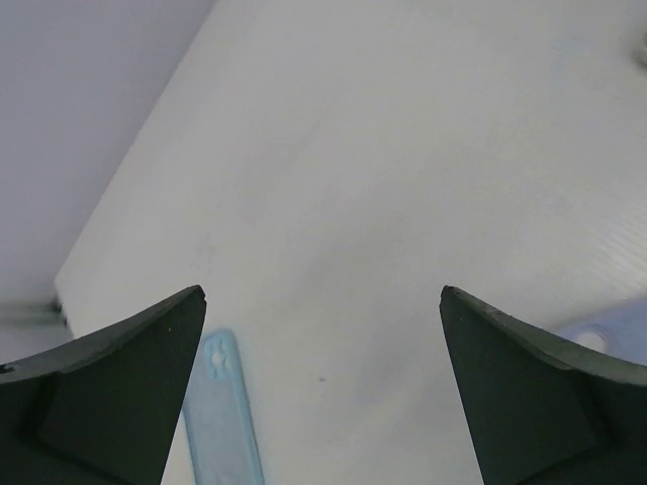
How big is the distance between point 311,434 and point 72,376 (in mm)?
302

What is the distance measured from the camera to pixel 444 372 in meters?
0.29

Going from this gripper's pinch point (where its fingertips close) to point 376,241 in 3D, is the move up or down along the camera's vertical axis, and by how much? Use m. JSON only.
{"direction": "up", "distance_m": 0.023}

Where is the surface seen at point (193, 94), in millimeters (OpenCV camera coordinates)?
(-167, -195, 499)

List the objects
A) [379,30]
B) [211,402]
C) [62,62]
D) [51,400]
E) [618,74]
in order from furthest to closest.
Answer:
1. [62,62]
2. [211,402]
3. [379,30]
4. [618,74]
5. [51,400]

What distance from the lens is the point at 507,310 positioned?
26.9 centimetres

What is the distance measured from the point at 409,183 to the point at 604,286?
0.15 meters

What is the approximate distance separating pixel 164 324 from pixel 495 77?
0.29 m

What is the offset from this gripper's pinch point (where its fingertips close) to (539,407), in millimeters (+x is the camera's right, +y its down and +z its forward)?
(46, 16, -69)

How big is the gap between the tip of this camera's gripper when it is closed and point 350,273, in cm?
19.3

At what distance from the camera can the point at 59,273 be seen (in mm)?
629

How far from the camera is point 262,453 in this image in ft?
1.20

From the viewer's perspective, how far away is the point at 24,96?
0.44 meters

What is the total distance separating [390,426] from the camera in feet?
0.99

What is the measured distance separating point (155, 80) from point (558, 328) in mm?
533

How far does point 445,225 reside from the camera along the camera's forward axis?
301 mm

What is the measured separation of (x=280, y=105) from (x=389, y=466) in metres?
0.35

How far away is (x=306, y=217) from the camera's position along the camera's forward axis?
374mm

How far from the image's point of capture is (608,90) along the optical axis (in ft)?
0.83

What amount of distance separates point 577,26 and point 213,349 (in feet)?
1.35

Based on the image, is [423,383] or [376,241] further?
[376,241]

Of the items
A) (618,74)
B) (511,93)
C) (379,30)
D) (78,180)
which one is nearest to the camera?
(618,74)

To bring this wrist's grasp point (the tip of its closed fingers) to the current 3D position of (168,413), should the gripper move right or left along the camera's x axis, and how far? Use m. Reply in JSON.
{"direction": "left", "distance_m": 0.044}

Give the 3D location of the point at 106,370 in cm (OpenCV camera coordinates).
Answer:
(-4.6, 2.6, 8.3)

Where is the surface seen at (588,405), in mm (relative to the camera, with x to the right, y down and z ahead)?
(44, 26, 65)

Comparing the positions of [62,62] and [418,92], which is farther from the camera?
[62,62]
